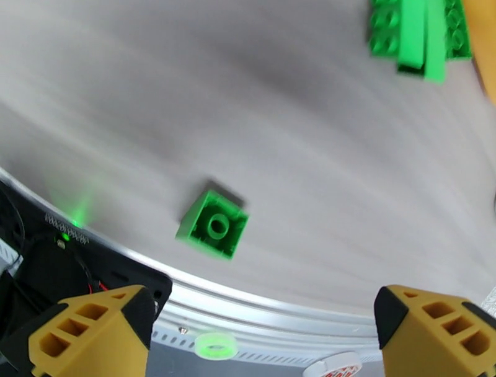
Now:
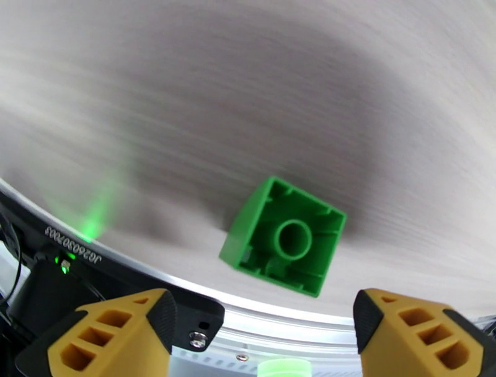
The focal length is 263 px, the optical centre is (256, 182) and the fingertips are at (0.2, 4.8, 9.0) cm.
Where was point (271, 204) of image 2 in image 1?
[206, 206]
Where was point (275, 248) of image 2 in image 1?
[208, 232]
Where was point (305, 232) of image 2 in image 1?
[225, 224]
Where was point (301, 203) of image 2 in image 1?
[222, 208]
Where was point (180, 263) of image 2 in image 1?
[146, 243]
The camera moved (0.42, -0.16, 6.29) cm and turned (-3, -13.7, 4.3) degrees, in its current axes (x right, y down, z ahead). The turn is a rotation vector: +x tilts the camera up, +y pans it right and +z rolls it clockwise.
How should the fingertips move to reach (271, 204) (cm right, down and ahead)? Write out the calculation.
In image 1: (206, 206)
Lens distortion: small
Corrected for the turn = (206, 206) rotated by (3, 13.7, -4.3) degrees = (271, 193)
Shift in y = 193 - 204 = -11 px
Pixels from centre = 193 - 182 = 11 px
Depth = (focal length × move down - pixels from centre × move ahead) / shift = (263 × (-0.16) - 11 × 6.29) / (-11) = (-42.08 - 69.19) / (-11) = -111.27 / (-11) = 10.1 cm
Right of the camera = (x - centre x) × depth / focal length = (271 - 256) × 10.1 / 263 = 0.6 cm
Down from the camera = (y - centre y) × depth / focal length = (204 - 182) × 10.1 / 263 = 0.8 cm
Offset = (right, down, depth) - fingertips = (0.6, 0.8, 10.1) - (0.2, 4.8, 9.0) = (0.4, -4.0, 1.1) cm
If I closed now, would that point be between the fingertips? no
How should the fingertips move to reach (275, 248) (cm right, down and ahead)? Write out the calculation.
In image 1: (208, 232)
Lens distortion: small
Corrected for the turn = (208, 232) rotated by (3, 13.7, -4.3) degrees = (275, 218)
Shift in y = 218 - 248 = -30 px
Pixels from centre = 218 - 182 = 36 px
Depth = (focal length × move down - pixels from centre × move ahead) / shift = (263 × (-0.16) - 36 × 6.29) / (-30) = (-42.08 - 226.44) / (-30) = -268.52 / (-30) = 9.0 cm
Right of the camera = (x - centre x) × depth / focal length = (275 - 256) × 9.0 / 263 = 0.7 cm
Down from the camera = (y - centre y) × depth / focal length = (248 - 182) × 9.0 / 263 = 2.3 cm
Offset = (right, down, depth) - fingertips = (0.7, 2.3, 9.0) - (0.2, 4.8, 9.0) = (0.5, -2.5, 0.0) cm
If I closed now, would that point be between the fingertips? no
